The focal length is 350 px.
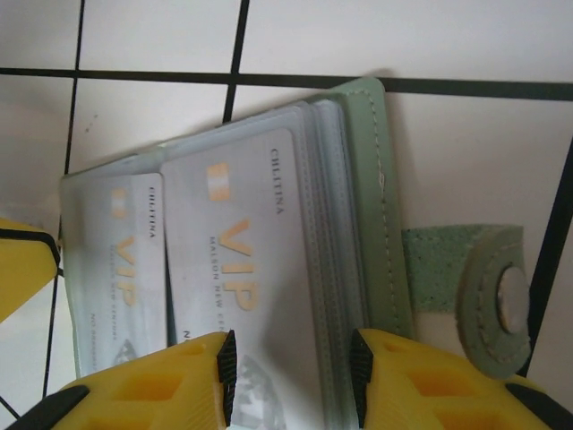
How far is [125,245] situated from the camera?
13.3cm

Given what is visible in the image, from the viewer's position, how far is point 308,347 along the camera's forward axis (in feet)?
0.313

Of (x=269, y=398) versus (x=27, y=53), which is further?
(x=27, y=53)

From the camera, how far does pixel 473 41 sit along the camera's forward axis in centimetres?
8.6

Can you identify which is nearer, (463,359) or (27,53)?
(463,359)

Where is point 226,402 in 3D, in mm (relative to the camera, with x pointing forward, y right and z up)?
(82, -14, -43)

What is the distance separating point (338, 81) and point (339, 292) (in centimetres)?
6.1

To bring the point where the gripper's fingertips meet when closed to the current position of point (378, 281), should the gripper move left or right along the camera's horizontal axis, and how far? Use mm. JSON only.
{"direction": "right", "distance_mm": 23}

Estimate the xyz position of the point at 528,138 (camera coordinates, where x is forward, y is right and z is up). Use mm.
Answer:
(81, 56, 18)

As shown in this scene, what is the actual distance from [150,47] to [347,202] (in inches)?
4.25

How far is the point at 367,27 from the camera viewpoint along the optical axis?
0.099 m

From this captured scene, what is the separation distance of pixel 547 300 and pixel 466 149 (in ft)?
0.129

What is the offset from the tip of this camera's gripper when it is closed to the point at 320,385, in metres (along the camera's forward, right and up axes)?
(0.001, 0.007, -0.010)

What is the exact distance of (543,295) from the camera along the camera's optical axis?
0.080 metres

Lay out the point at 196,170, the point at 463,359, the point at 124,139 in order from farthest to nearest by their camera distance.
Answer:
the point at 124,139
the point at 196,170
the point at 463,359

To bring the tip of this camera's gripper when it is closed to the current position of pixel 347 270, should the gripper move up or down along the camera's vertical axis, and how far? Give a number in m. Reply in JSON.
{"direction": "up", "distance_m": 0.020}

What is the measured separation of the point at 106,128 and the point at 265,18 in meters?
0.091

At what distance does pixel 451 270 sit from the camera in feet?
0.293

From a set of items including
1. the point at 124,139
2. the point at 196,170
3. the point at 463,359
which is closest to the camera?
the point at 463,359

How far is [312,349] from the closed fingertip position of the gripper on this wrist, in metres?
0.006

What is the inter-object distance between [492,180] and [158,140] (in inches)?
4.69

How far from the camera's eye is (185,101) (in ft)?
0.443

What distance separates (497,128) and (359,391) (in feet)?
0.235

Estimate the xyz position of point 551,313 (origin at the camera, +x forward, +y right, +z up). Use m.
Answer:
(0.079, 0.060, -0.022)

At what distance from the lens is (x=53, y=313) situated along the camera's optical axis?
0.188 meters

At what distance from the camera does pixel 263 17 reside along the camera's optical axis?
0.116 m
